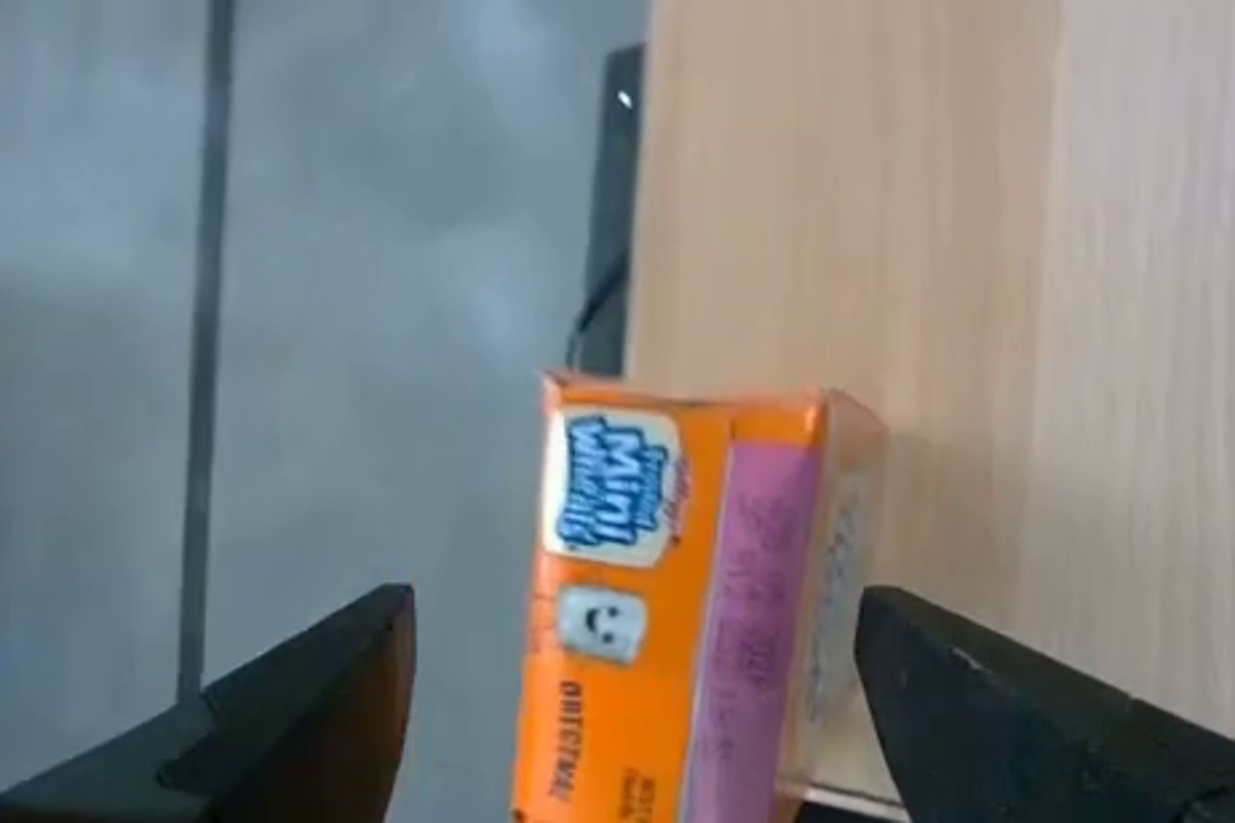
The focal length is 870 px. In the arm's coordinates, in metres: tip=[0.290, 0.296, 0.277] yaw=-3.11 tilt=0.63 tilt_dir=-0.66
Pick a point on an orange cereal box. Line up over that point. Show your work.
Orange cereal box: pixel (685, 631)
Spot straight below the gripper: (669, 621)
Error right in the picture: about 0.002 m
Error up in the picture: about -0.001 m
Picture right, in the arm's axes = (cos(yaw), sin(yaw)) = (cos(-3.11), sin(-3.11)) = (-1.000, -0.032)
Picture up, in the arm's axes = (-sin(yaw), cos(yaw)) = (0.032, -1.000)
Move = error right * picture right + error up * picture up = 0.002 * (-1.000, -0.032) + (-0.001) * (0.032, -1.000) = (-0.002, 0.001) m
Target = tip + move = (0.290, 0.296) + (-0.002, 0.001) = (0.288, 0.297) m
Length of the move = sqrt((-0.002)^2 + 0.001^2) = 0.002 m
Lined up before moving (within 0.02 m)? 0.002 < 0.02, so yes
